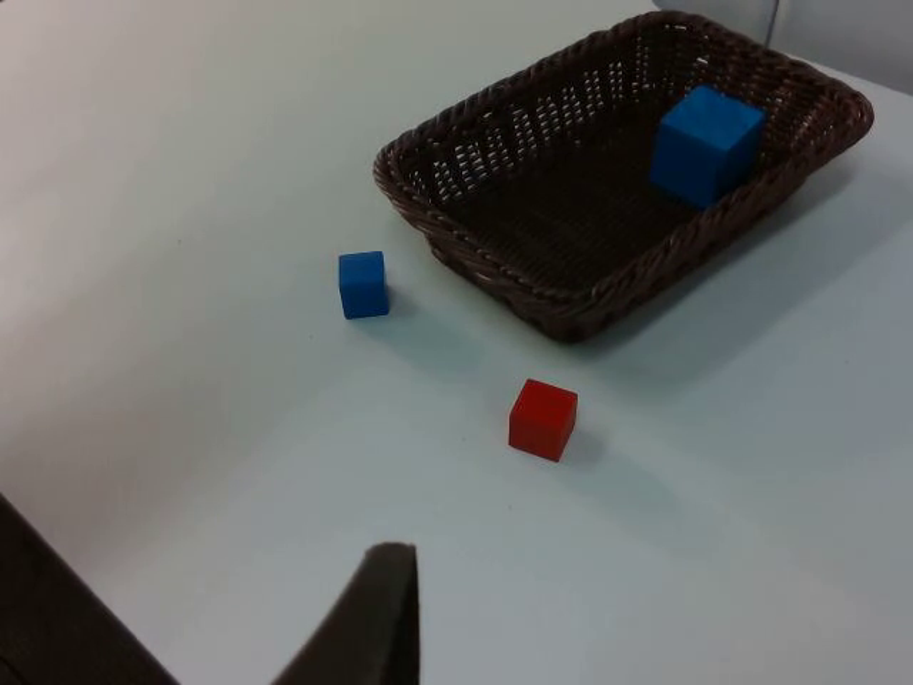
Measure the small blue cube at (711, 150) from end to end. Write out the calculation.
True span: about 6.9 cm
Opposite edges: (660, 127), (751, 168)
Apparent span = sqrt((751 - 660)^2 + (168 - 127)^2) = 100 px
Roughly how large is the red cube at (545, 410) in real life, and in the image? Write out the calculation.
True span: about 3.8 cm
Opposite edges: (531, 453), (553, 387)
Apparent span = sqrt((553 - 531)^2 + (453 - 387)^2) = 70 px
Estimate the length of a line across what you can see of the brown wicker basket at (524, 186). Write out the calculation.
True span: about 27.8 cm
Opposite edges: (449, 266), (776, 53)
Apparent span = sqrt((776 - 449)^2 + (266 - 53)^2) = 390 px
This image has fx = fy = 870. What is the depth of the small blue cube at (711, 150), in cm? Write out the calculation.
Distance = focal length * true span / apparent span = 870 * 6.9 / 100 = 60.0 cm
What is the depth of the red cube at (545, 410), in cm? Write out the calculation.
Distance = focal length * true span / apparent span = 870 * 3.8 / 70 = 47.2 cm
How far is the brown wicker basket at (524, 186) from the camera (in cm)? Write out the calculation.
Distance = focal length * true span / apparent span = 870 * 27.8 / 390 = 62.0 cm
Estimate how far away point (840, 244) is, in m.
0.582
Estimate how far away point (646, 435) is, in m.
0.482
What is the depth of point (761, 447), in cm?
47.5
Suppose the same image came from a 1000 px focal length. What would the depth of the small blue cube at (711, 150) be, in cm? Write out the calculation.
Distance = focal length * true span / apparent span = 1000 * 6.9 / 100 = 69.0 cm
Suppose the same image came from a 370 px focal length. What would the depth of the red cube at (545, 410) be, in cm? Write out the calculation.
Distance = focal length * true span / apparent span = 370 * 3.8 / 70 = 20.1 cm
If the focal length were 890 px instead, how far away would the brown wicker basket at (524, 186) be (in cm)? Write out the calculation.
Distance = focal length * true span / apparent span = 890 * 27.8 / 390 = 63.4 cm
